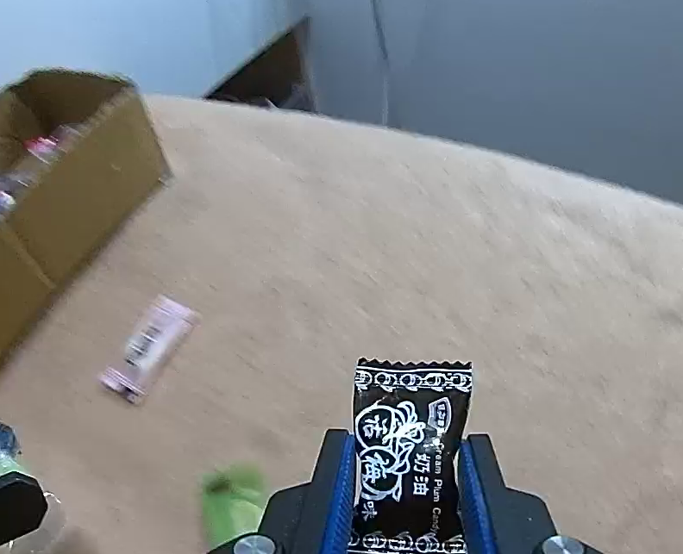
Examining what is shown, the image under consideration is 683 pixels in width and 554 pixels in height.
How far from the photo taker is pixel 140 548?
0.544ft

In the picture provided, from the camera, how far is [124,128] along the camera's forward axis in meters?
0.256

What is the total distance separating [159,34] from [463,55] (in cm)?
38.7

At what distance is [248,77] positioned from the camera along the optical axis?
78.0 cm

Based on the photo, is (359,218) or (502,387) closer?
(502,387)

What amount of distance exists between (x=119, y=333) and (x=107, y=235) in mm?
69

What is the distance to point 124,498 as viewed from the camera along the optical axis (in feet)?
0.588

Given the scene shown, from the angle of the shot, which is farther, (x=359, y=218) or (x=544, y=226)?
(x=359, y=218)

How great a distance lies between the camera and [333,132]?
298 millimetres

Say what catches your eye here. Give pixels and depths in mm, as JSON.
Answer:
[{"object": "black plum candy packet", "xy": [410, 451], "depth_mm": 113}, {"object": "green packet", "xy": [230, 503], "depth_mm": 171}]

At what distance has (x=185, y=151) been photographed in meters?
0.311

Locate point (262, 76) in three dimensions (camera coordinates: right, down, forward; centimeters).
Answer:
(-13.0, -31.8, 79.5)

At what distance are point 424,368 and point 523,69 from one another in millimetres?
616

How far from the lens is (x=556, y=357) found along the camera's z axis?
18.8cm

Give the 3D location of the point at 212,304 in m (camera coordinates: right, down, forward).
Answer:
(-0.058, 0.012, 0.232)

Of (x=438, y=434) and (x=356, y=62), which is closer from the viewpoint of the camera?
(x=438, y=434)

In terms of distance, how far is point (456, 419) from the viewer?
11.5 cm

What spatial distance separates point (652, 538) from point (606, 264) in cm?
12.0
